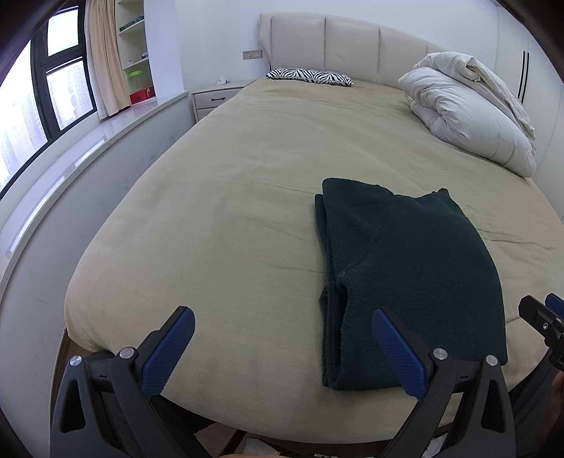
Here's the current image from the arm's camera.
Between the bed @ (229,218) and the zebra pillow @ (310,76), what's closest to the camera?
The bed

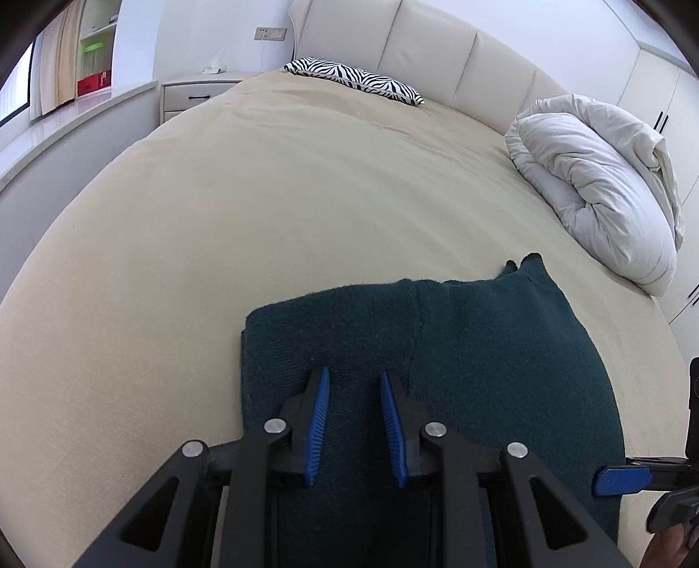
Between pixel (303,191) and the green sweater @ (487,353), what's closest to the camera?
The green sweater @ (487,353)

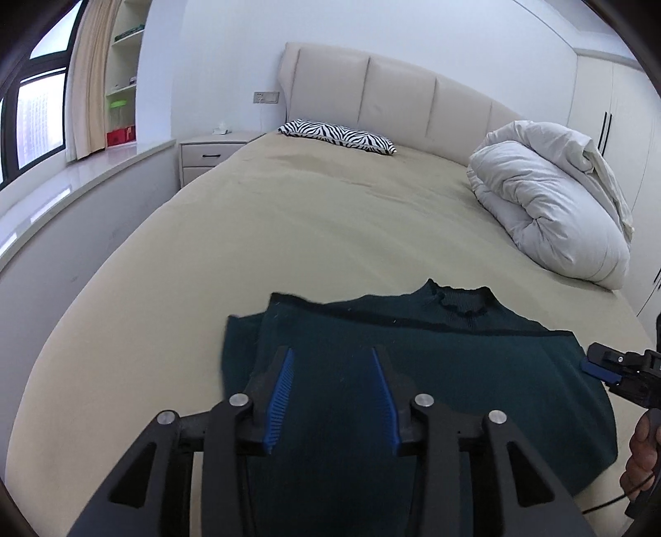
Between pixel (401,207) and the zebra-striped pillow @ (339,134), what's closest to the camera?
Pixel (401,207)

